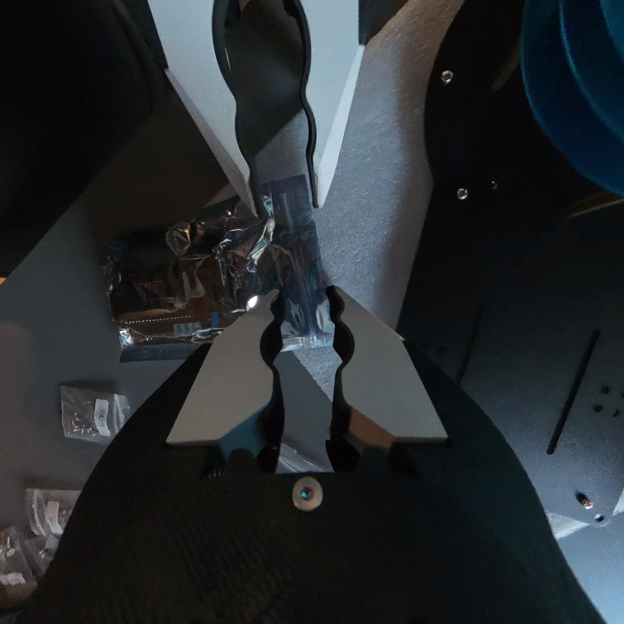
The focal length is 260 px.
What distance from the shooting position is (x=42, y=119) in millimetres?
166

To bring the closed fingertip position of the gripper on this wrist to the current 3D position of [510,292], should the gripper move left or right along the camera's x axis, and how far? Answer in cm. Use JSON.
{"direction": "right", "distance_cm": 10.4}

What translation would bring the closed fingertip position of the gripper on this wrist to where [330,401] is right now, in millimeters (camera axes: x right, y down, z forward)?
(13, 70, 13)

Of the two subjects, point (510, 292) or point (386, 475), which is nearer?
point (386, 475)

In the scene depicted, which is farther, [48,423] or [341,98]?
[48,423]

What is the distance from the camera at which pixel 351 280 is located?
6.02 inches

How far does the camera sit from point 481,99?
127 millimetres

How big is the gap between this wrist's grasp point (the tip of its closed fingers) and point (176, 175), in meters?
0.113

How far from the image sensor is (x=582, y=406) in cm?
13.5

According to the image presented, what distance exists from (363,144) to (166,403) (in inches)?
6.04

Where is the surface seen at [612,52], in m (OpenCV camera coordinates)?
(0.078, -0.067, 0.068)

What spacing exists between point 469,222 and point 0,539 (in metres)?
0.435

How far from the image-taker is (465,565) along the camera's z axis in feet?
0.136

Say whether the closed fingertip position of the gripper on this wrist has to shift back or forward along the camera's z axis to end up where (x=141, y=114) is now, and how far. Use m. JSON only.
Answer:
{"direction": "forward", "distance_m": 0.100}

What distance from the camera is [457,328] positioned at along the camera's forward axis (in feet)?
0.461

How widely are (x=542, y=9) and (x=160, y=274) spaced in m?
0.194

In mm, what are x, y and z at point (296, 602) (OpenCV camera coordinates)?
(-2, 43, 38)

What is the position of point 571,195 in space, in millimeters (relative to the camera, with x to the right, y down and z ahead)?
(124, -56, 125)

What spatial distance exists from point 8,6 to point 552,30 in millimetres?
251

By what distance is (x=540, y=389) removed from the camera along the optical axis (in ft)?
0.449

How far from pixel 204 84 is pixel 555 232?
0.555 feet

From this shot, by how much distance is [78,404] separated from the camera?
19.8 cm

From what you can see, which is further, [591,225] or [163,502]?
[591,225]

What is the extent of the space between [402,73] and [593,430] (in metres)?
0.210

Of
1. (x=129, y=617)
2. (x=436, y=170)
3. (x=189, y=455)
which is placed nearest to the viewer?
(x=129, y=617)

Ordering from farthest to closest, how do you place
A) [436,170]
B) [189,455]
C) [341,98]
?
[436,170] > [341,98] > [189,455]

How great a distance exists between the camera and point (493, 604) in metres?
0.038
